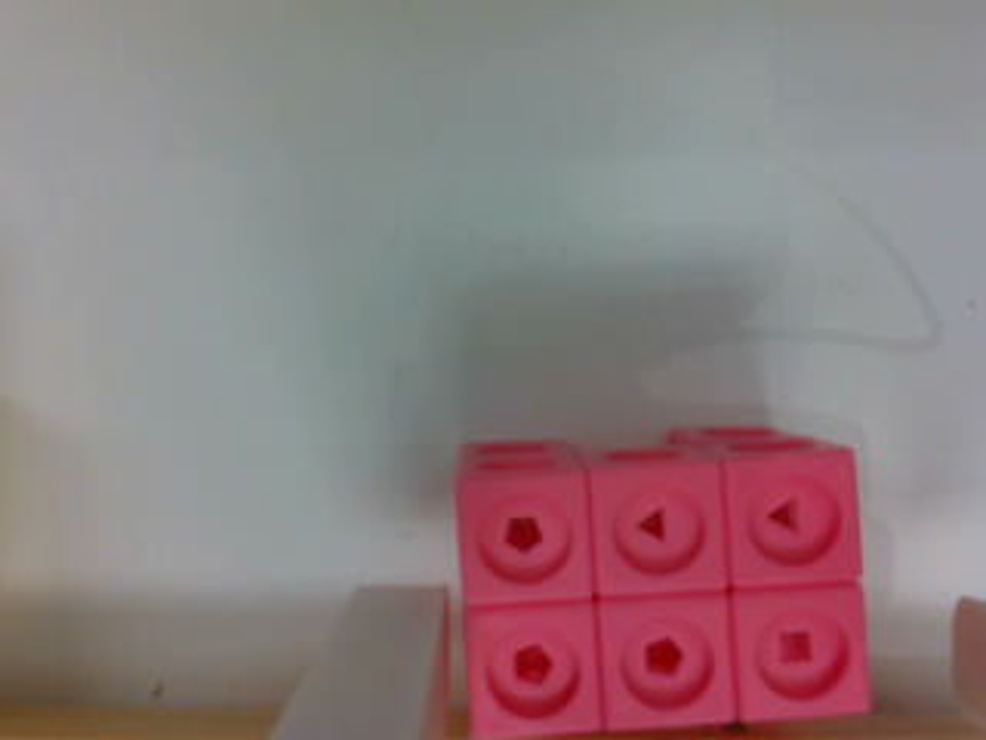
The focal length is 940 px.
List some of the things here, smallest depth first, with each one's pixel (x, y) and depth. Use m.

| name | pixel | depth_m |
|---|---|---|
| pink plastic cube | [522, 507] | 0.138 |
| pink plastic cube | [657, 513] | 0.140 |
| pink plastic cube | [793, 504] | 0.141 |
| pink plastic cube | [799, 652] | 0.141 |
| pink plastic cube | [531, 667] | 0.142 |
| pink plastic cube | [667, 658] | 0.142 |
| pink plastic cube | [704, 436] | 0.162 |

